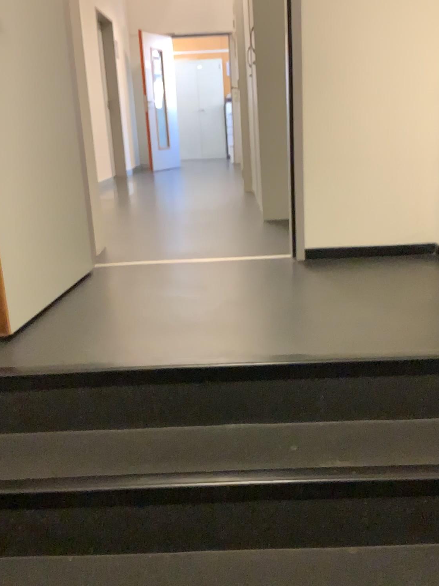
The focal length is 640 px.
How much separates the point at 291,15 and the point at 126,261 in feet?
4.15

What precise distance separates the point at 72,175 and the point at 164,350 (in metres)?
1.09

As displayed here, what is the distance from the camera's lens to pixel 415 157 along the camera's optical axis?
2.68 metres

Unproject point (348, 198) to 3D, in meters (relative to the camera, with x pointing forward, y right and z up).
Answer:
(2.73, 0.56, 0.41)

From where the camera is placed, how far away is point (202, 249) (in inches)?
122

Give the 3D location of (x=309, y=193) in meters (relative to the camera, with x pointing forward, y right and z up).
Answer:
(2.71, 0.39, 0.43)

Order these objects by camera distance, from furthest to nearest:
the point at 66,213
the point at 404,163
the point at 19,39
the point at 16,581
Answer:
the point at 404,163, the point at 66,213, the point at 19,39, the point at 16,581

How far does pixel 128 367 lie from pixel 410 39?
1.83m

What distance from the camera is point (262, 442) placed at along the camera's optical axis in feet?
5.10

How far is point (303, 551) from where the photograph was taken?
1404 mm

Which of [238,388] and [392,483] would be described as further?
[238,388]

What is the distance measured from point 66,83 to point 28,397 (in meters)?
1.41

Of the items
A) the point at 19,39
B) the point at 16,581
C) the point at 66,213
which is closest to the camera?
the point at 16,581

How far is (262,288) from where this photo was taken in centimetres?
236

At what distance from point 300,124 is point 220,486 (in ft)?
5.59

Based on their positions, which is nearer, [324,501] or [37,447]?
[324,501]

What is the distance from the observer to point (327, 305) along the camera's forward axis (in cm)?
208

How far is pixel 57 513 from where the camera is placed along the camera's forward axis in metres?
1.42

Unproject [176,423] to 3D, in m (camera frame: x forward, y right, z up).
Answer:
(1.65, -0.11, -0.34)

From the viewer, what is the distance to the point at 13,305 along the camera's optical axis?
1.95 meters

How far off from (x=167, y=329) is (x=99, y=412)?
372mm

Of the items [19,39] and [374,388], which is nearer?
[374,388]

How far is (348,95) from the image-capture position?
103 inches
